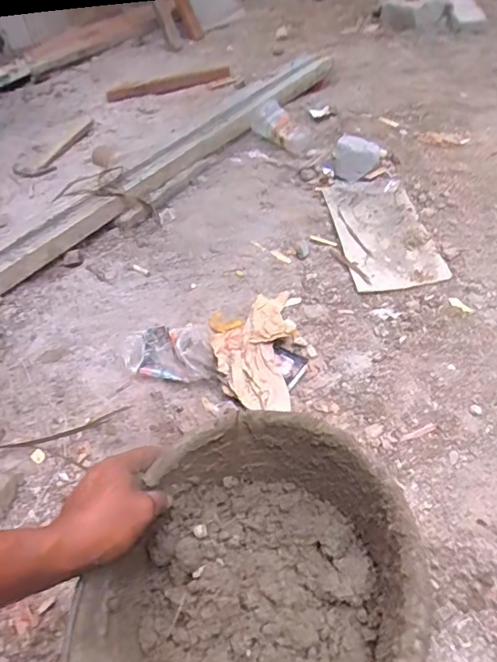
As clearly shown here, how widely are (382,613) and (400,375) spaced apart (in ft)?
1.36

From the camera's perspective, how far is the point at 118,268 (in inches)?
43.12

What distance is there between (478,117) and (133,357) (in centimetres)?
122.4

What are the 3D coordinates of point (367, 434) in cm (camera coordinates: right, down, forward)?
(16.7, 14.6, 72.0)

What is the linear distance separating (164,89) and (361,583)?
78.69 inches

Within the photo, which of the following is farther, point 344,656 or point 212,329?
point 212,329

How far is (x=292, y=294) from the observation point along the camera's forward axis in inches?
37.33

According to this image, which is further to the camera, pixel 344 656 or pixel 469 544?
pixel 469 544

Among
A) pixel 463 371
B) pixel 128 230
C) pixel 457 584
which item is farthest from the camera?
pixel 128 230

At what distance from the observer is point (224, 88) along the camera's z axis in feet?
5.99

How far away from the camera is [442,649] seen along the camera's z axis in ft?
1.77

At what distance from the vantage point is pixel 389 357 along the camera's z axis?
83.6 cm

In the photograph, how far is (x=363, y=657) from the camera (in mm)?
423

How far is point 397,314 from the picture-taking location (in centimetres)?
90.8

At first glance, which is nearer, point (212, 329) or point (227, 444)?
point (227, 444)

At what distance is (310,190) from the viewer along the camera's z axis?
4.187 ft

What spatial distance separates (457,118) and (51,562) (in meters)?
1.51

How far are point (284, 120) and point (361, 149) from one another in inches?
12.00

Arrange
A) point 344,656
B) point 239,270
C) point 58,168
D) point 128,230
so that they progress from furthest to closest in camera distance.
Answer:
1. point 58,168
2. point 128,230
3. point 239,270
4. point 344,656

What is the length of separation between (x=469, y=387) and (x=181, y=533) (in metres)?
0.50

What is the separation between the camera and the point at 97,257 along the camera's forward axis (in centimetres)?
111.0

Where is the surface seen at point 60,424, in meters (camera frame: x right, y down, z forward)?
(-0.284, 0.141, 0.772)

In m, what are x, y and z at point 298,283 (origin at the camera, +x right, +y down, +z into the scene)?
(0.096, -0.090, 0.975)
